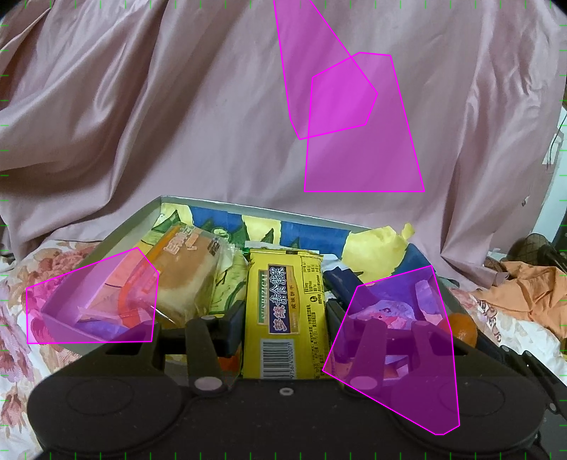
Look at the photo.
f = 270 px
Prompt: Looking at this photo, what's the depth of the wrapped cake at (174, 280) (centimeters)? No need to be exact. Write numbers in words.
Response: Sixteen centimetres

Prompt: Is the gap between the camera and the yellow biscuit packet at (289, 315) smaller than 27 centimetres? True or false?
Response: True

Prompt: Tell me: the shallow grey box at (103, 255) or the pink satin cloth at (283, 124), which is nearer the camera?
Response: The shallow grey box

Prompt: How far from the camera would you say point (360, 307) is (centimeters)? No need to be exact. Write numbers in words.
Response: Twenty-three centimetres

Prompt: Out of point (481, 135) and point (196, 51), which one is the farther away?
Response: Point (481, 135)

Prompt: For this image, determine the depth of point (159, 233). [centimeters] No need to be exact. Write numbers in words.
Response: Thirty-one centimetres

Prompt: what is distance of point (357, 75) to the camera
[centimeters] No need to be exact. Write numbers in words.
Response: Thirty centimetres

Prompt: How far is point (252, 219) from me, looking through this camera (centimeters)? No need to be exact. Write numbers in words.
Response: Thirty-five centimetres

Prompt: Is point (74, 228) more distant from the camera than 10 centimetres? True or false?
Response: True

